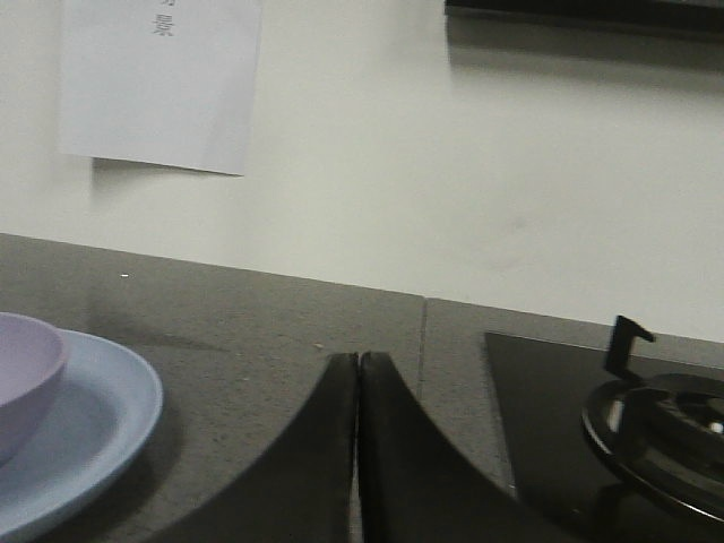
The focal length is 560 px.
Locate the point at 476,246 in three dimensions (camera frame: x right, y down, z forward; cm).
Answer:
(12.7, -0.6, 64.4)

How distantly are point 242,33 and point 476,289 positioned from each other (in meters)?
0.383

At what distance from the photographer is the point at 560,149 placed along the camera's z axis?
2.000 ft

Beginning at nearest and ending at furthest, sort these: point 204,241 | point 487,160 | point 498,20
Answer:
point 498,20
point 487,160
point 204,241

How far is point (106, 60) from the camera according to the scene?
62.7 cm

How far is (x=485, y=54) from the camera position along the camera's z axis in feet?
1.965

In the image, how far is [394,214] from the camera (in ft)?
2.123

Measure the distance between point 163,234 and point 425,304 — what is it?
1.064 feet

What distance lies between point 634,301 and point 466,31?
1.135ft

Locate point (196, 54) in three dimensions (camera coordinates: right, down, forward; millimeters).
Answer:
(-184, -214, 625)

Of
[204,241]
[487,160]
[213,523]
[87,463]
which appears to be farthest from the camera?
[204,241]

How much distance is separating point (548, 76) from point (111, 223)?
52.6 centimetres

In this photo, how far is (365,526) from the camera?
0.339 feet

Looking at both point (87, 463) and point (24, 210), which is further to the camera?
point (24, 210)

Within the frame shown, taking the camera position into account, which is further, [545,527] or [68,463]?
[68,463]

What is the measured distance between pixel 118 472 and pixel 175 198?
46.0 cm

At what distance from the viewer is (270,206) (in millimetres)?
662

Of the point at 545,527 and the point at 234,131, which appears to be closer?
the point at 545,527

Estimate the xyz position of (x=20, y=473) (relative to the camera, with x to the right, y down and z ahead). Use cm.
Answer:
(-16.3, 10.6, 27.1)

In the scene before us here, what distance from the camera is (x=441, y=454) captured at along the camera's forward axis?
0.081 m

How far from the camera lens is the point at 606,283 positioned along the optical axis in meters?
0.635

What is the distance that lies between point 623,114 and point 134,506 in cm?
56.3

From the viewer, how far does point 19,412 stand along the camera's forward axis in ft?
0.837
